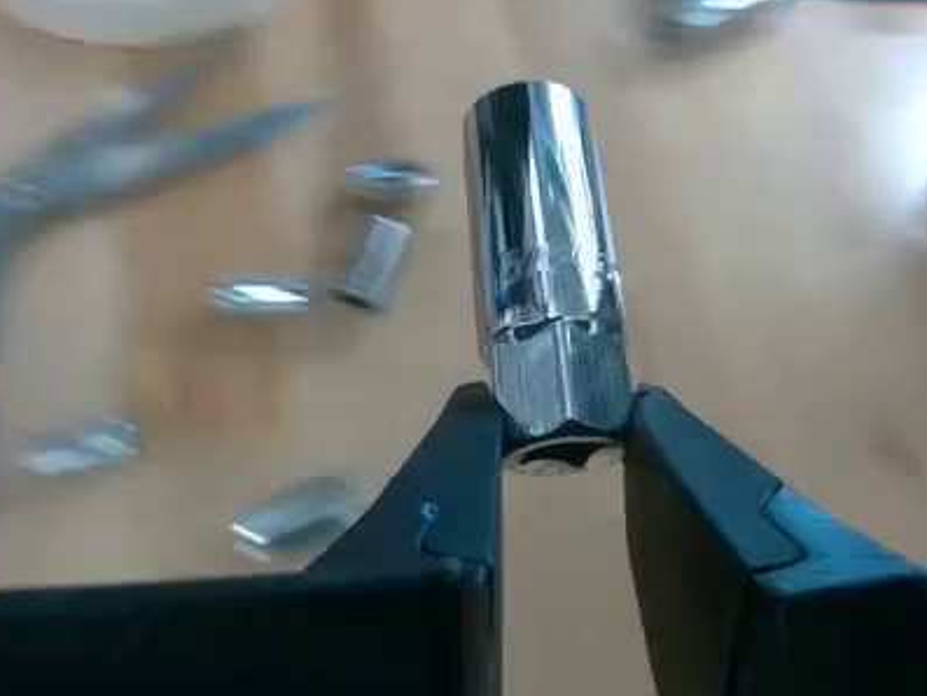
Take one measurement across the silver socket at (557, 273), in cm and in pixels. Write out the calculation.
Actual span ~ 2.0 cm
Endpoints: (475, 282), (616, 268)
Span in the image = sqrt((616 - 475)**2 + (282 - 268)**2) = 142 px
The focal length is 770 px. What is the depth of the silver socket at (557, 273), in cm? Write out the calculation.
Distance from the camera = focal length * actual span / span in the image = 770 * 2.0 / 142 = 10.8 cm
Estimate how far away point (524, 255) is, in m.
0.107
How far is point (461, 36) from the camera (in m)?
0.277
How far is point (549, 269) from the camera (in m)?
0.105
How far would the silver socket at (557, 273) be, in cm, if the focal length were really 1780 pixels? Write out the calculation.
Distance from the camera = focal length * actual span / span in the image = 1780 * 2.0 / 142 = 25.1 cm
